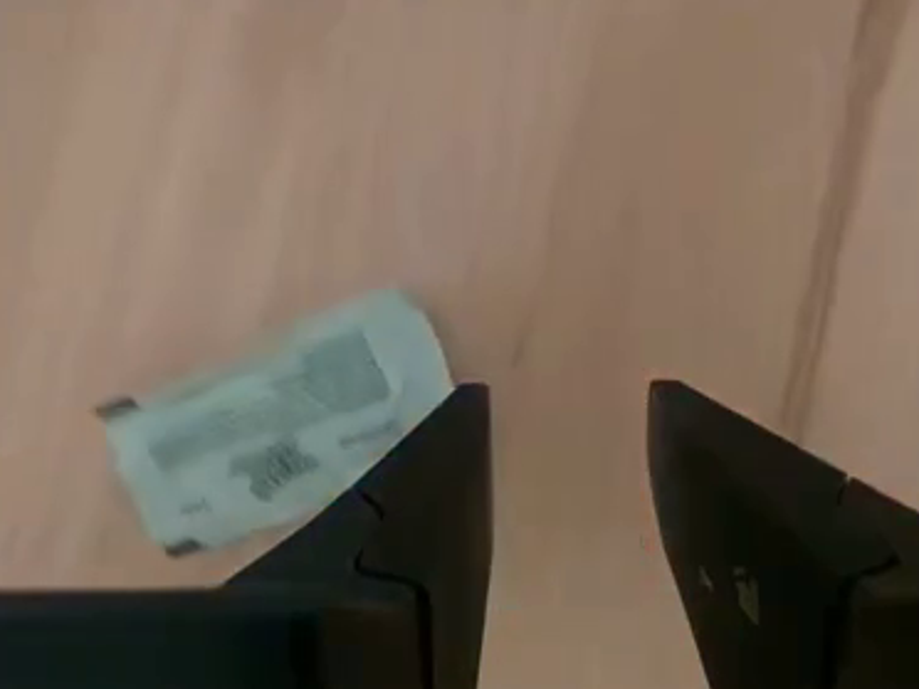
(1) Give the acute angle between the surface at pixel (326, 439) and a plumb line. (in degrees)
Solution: 87
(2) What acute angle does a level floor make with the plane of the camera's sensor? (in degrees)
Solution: 4
